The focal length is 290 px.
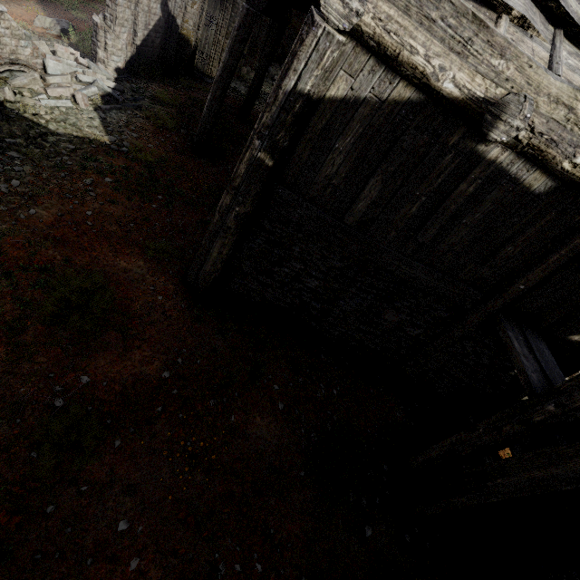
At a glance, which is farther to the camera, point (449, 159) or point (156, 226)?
point (156, 226)

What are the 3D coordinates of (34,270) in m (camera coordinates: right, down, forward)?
(-4.24, -0.32, 4.82)

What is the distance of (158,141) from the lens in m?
8.75

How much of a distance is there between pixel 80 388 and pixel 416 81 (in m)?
6.15

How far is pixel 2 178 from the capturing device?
5.62 m

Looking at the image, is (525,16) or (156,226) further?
(156,226)

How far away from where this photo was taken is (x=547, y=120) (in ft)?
12.3

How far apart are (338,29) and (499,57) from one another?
6.50ft

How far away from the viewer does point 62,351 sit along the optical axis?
433 centimetres

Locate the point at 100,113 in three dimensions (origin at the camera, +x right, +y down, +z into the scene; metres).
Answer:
(-5.34, -4.96, 8.16)

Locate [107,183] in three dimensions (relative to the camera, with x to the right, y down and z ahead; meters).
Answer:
(-4.25, -2.48, 6.75)

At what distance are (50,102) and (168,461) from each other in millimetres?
9161

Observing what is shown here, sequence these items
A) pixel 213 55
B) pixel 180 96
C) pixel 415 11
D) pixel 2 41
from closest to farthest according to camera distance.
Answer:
pixel 415 11 → pixel 2 41 → pixel 180 96 → pixel 213 55

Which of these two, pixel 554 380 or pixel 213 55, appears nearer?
pixel 554 380

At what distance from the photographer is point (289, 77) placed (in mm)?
3701

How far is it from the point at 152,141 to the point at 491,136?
28.2ft

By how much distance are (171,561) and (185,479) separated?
82cm

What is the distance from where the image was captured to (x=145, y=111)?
950 centimetres

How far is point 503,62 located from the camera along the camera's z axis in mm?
3516

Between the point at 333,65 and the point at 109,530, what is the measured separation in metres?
6.40

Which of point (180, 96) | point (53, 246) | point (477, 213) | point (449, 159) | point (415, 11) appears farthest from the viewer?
point (180, 96)

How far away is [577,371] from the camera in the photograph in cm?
604

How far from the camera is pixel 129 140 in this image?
8102 millimetres
